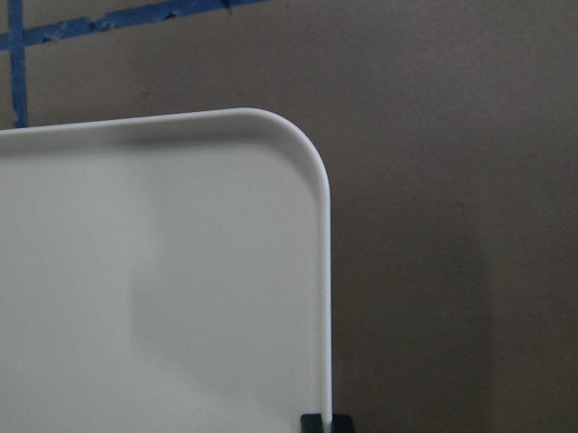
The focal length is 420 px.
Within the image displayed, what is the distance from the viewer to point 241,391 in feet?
0.59

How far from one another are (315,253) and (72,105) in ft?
0.54

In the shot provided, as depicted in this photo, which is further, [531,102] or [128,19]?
[128,19]

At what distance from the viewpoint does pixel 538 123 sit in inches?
7.03

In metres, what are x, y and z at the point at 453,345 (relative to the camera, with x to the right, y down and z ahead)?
(0.072, 0.058, 0.185)

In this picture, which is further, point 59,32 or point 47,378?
point 59,32

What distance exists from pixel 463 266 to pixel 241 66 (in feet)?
0.47

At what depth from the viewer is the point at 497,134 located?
182 mm

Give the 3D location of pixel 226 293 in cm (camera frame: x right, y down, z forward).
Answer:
(-2.8, 3.5, 18.5)

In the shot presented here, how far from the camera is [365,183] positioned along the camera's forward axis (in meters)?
0.20

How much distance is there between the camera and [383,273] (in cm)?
19.2

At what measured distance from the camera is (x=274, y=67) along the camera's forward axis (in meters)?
0.21

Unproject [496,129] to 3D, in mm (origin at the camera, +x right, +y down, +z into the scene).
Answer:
(90, -38, 182)

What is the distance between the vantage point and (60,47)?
23.7cm

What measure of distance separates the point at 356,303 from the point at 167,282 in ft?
0.29

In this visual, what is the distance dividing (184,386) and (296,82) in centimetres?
15.1

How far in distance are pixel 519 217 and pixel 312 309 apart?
0.10m

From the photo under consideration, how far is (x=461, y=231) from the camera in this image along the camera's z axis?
18.5cm

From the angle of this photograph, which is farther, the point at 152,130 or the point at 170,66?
the point at 170,66

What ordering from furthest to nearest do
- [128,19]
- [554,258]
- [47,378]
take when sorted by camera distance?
[128,19], [47,378], [554,258]

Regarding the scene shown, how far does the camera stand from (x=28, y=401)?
198 millimetres

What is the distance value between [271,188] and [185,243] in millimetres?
46

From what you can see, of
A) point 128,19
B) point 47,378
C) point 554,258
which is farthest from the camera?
point 128,19
